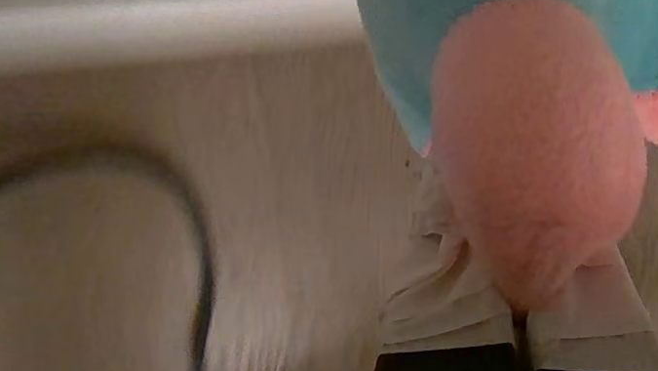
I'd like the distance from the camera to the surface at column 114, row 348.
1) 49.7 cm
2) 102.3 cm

1)

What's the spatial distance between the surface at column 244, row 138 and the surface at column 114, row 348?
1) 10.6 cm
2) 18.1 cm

2)

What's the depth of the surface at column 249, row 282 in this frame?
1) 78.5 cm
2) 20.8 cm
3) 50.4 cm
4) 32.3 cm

3)

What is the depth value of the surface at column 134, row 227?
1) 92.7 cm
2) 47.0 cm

2)

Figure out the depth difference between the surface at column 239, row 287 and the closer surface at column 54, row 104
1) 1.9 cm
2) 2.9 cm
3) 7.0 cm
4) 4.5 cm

3)

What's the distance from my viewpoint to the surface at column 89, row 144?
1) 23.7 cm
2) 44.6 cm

2)

